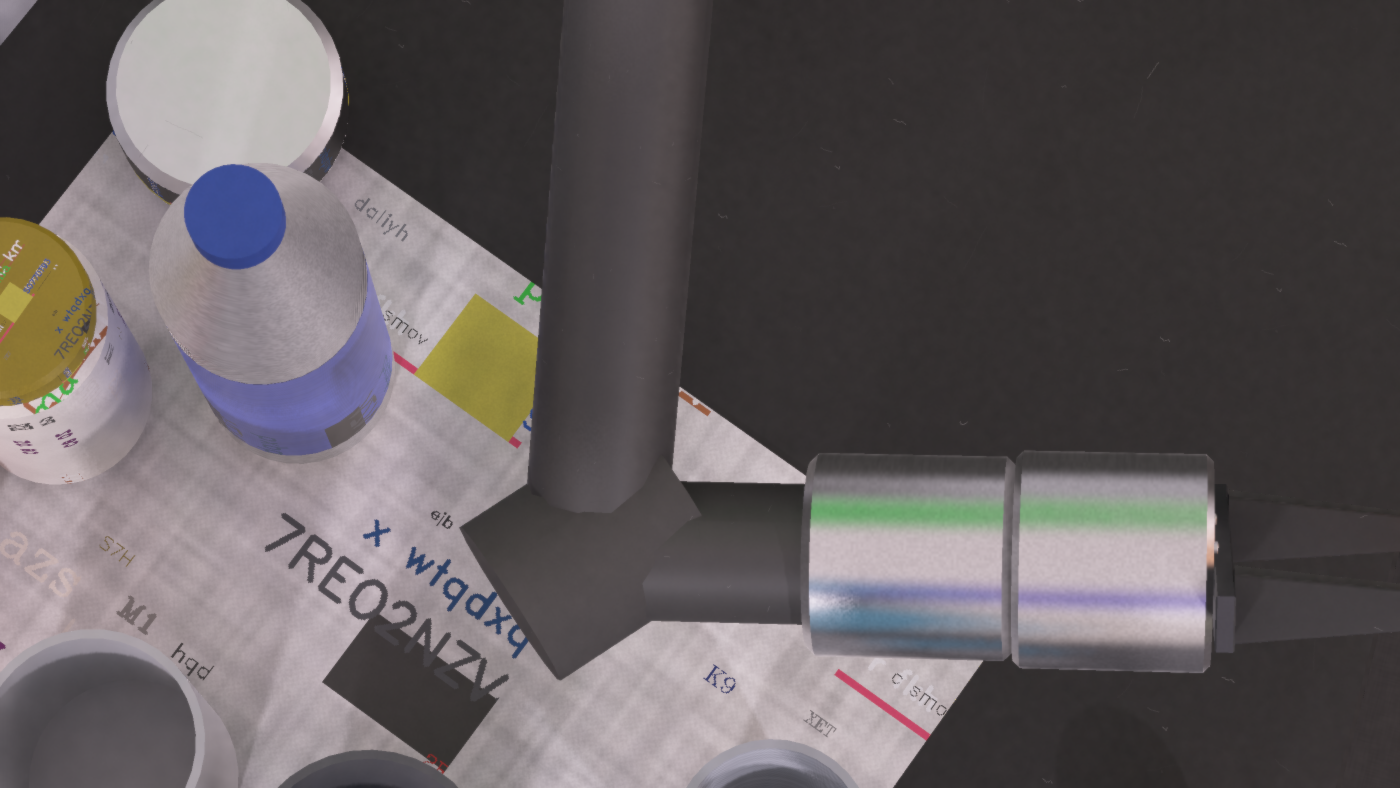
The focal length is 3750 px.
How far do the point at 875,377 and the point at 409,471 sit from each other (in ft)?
0.564

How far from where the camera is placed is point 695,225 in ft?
4.501

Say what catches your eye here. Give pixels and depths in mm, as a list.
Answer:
- bottle [274, 310]: 1183 mm

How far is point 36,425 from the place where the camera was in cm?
124.8

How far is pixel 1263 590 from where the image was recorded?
3.745 ft

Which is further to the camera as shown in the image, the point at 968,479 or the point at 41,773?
the point at 41,773

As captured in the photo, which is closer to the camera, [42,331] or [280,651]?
[42,331]

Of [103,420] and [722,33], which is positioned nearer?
[103,420]

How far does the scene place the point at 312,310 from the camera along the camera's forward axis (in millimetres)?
1192

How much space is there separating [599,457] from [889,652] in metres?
0.111

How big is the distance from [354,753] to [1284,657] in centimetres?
34.0

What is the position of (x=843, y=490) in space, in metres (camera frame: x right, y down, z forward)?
(0.045, 0.030, 1.182)

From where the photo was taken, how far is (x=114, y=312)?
4.143ft

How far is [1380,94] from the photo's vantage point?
1385 millimetres

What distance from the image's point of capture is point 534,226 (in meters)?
1.371

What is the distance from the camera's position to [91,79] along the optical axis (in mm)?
1382

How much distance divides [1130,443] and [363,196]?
0.962 ft

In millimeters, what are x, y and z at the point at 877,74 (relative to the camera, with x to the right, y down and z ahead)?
(66, -118, 1385)
